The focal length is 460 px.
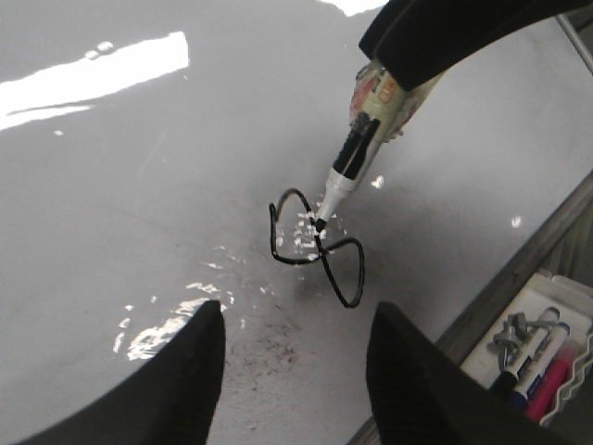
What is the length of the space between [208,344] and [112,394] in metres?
0.022

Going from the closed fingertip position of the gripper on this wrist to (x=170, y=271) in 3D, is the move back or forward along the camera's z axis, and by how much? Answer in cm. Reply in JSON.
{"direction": "forward", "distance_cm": 10.3}

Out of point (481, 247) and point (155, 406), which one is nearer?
point (155, 406)

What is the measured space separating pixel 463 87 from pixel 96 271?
325 millimetres

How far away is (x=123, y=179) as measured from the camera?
0.222m

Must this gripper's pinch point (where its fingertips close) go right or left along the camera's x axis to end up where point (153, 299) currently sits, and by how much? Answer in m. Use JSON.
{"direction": "left", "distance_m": 0.066}

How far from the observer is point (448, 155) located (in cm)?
35.5

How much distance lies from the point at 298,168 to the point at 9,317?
163mm

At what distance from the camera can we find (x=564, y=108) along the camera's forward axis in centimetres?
46.7

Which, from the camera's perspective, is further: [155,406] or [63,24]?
[63,24]

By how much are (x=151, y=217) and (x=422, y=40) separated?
0.476 ft

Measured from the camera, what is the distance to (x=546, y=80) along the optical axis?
46.7 centimetres

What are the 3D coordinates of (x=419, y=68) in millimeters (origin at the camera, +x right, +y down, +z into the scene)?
(45, -50, 169)

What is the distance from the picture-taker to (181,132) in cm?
24.5

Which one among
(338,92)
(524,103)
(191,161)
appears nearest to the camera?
(191,161)

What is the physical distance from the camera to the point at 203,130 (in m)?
0.252

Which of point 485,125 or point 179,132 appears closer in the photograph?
point 179,132

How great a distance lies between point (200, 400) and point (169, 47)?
21.7 centimetres

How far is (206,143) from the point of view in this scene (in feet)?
0.821

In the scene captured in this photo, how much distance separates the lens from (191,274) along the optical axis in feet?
0.736

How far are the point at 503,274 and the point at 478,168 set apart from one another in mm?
86

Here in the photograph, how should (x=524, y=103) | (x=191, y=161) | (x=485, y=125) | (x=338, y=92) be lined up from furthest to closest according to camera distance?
(x=524, y=103) > (x=485, y=125) > (x=338, y=92) > (x=191, y=161)

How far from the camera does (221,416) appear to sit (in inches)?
8.35

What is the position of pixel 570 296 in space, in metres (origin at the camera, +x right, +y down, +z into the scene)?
(0.319, 0.107, 0.538)

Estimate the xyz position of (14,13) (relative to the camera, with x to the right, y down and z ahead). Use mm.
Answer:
(-135, -91, 219)

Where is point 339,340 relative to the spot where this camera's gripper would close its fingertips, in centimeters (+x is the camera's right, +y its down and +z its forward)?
(2.4, 4.3, 13.9)

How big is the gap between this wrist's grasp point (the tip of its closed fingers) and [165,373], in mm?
44
